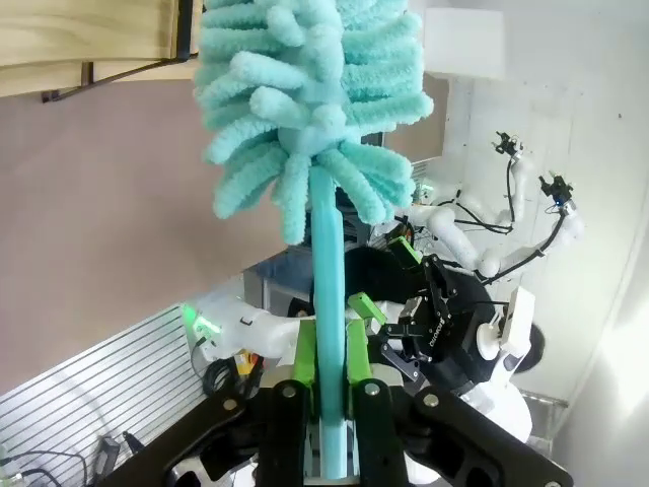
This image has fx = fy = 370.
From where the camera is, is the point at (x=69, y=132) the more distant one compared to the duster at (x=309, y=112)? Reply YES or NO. YES
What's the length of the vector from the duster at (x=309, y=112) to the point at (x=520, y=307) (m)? Roughly 0.319 m in a straight line.
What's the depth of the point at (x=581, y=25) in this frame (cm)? 203.2 cm.
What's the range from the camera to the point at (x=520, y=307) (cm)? Close to 33.0 cm.
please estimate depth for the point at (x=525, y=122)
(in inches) It's about 102.7 in away.
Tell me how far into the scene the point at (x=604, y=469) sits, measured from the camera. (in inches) Roughly 63.7 in from the viewpoint.
